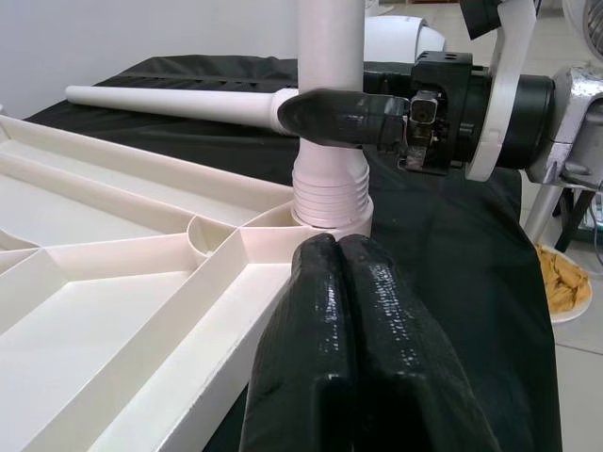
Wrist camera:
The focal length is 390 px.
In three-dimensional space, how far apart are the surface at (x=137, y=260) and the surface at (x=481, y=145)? 192 mm.
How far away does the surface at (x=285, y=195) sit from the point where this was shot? 255 mm.
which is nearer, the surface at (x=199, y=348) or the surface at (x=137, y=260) The surface at (x=199, y=348).
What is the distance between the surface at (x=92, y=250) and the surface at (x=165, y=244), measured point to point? 41 mm.
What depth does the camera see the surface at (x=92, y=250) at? 216 mm.
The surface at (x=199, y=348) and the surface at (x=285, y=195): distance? 116 mm.
